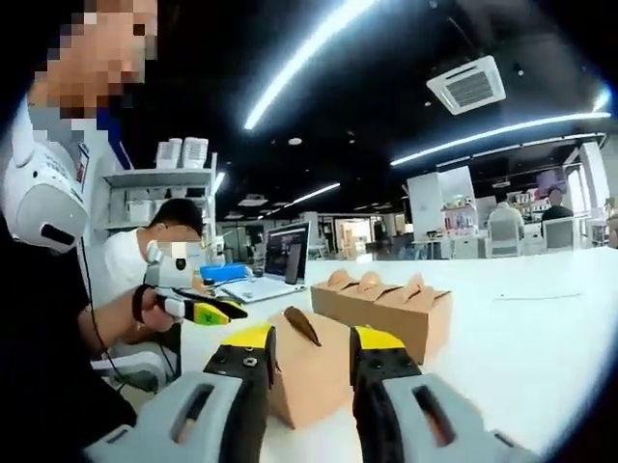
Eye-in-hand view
<question>2.7 m — is the spot at pixel (436, 211) closer than that to the camera?
a) Yes
b) No</question>
<answer>b</answer>
<question>How far are the spot at pixel (323, 169) and the spot at pixel (436, 211) from each other?
a) 5.25 m
b) 2.86 m</question>
<answer>b</answer>
<question>The spot at pixel (182, 146) or the spot at pixel (213, 81): which one is nearer the camera?
a) the spot at pixel (182, 146)
b) the spot at pixel (213, 81)</question>
<answer>b</answer>
